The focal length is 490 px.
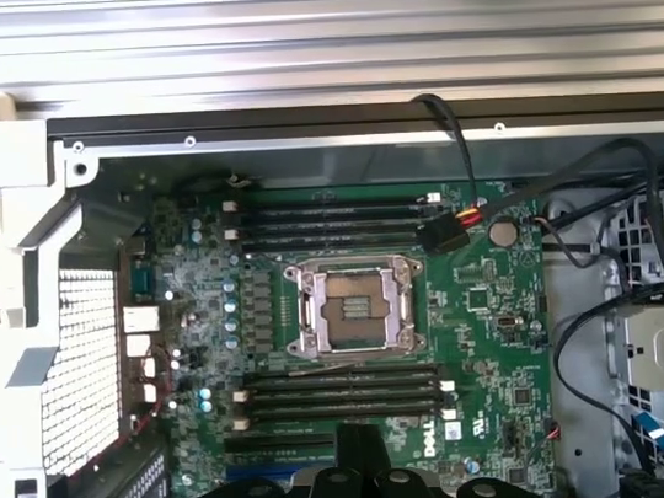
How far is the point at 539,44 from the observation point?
399 millimetres

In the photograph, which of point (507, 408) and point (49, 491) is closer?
point (49, 491)

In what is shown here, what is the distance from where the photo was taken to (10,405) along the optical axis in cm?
20.4

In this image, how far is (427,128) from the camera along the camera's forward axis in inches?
8.55

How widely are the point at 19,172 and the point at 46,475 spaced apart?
0.134 m

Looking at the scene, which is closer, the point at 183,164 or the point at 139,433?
the point at 183,164

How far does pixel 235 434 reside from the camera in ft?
1.165

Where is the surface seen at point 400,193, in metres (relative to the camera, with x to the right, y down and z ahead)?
(0.051, -0.041, 0.366)

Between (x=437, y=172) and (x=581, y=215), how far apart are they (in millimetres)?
127

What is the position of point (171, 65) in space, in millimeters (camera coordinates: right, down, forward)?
(-130, -149, 391)

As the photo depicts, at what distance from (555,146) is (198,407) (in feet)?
0.960

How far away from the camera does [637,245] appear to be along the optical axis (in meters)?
0.348

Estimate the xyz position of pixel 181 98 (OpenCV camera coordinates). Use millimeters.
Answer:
(-122, -121, 389)

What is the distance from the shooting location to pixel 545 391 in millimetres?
361

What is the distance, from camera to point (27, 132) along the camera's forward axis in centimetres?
21.2

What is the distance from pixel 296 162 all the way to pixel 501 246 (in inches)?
6.66

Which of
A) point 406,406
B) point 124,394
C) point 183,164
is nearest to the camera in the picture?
point 183,164

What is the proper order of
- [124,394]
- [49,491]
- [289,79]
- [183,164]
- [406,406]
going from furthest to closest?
[289,79] → [406,406] → [124,394] → [183,164] → [49,491]

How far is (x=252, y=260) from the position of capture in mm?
363

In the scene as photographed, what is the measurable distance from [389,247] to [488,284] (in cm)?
8.0

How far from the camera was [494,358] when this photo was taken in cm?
36.2

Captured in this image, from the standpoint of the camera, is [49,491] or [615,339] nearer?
[49,491]

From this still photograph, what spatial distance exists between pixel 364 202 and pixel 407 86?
10.7cm
